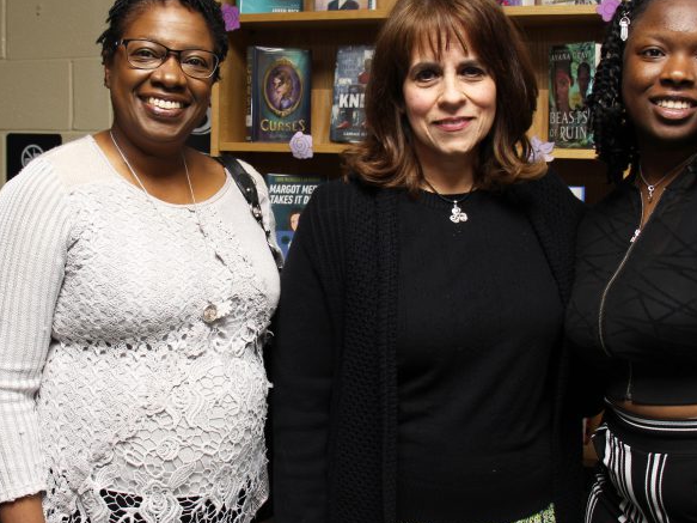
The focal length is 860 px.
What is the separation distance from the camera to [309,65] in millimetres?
2407

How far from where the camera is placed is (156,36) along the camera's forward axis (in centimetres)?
136

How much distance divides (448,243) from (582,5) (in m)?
1.04

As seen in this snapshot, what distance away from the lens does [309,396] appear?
137cm

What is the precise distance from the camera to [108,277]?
4.15ft

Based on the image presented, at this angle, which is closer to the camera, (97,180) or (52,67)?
(97,180)

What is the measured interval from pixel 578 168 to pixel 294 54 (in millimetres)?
844

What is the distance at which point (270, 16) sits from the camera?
2295mm

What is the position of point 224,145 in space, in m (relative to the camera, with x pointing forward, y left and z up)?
(2.36, 0.35, 0.32)

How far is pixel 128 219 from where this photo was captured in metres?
1.31

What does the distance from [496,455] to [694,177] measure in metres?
0.50

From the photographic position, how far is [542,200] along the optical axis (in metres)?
1.47

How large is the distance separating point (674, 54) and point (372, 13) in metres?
1.11

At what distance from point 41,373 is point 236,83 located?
1.33 meters

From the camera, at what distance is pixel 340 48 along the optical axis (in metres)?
2.41

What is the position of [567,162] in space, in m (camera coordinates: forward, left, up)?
(2.40, -0.60, 0.27)

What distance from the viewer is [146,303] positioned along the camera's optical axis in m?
1.27

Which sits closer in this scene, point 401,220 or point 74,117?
point 401,220

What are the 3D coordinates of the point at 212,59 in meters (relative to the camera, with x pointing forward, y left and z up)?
(1.43, 0.23, 0.34)

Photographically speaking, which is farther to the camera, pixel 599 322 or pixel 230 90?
pixel 230 90

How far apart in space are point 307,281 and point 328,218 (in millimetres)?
108
